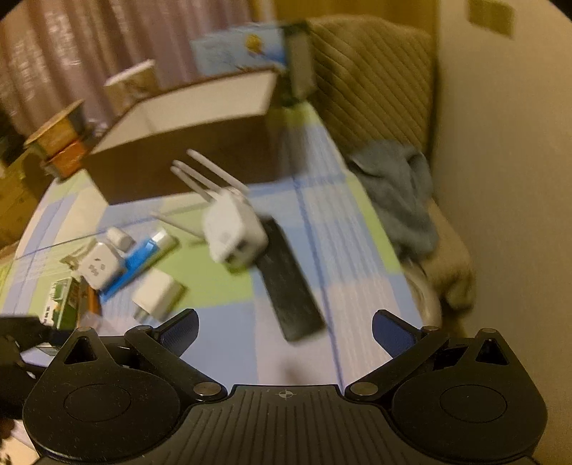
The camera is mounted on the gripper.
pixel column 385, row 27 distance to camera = 41.1cm.
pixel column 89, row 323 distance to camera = 26.0cm.
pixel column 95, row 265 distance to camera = 28.6cm.
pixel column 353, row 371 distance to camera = 22.0cm.
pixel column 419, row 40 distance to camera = 41.9cm.
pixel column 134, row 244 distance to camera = 34.8cm.
